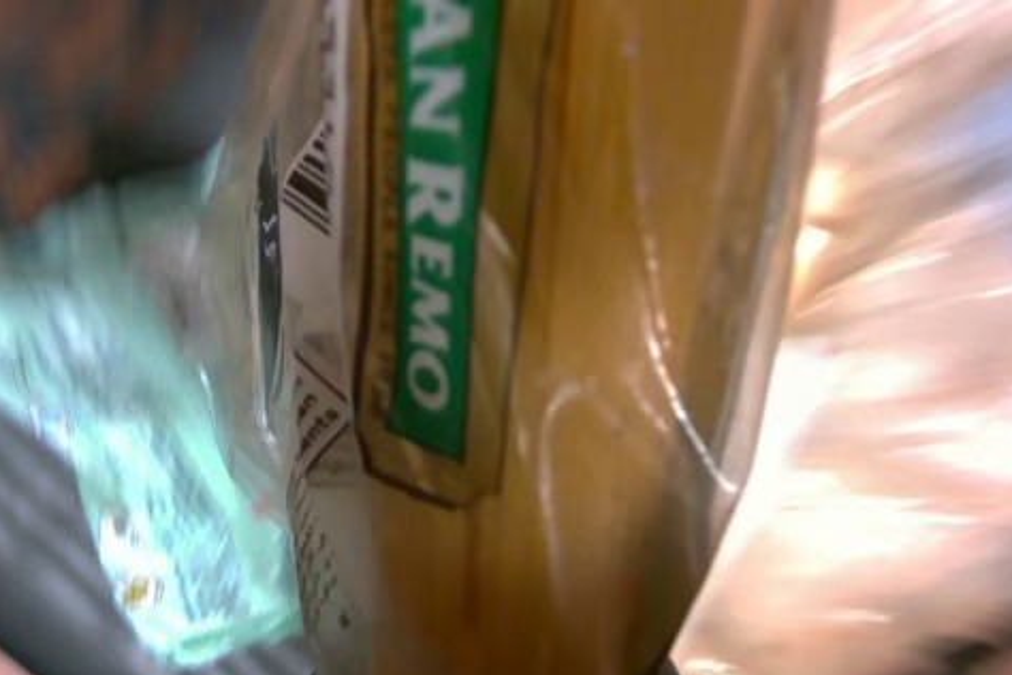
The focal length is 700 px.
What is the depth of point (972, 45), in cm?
15.2
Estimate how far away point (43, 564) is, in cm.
22.2
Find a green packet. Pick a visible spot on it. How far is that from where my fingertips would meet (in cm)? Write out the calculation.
Where the fingertips would meet: pixel (469, 632), depth ≈ 9.5 cm
Green packet: pixel (77, 338), depth ≈ 16.5 cm
Forward = object depth - fingertip depth = 16.5 - 9.5 = 7.0 cm
Right of the fingertips ≈ -9.5 cm
Down from the fingertips ≈ -4.5 cm
Distance = √(forward² + right² + down²) = √(7.0² + (-9.5)² + (-4.5)²) = 12.6 cm
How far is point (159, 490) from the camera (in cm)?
18.3
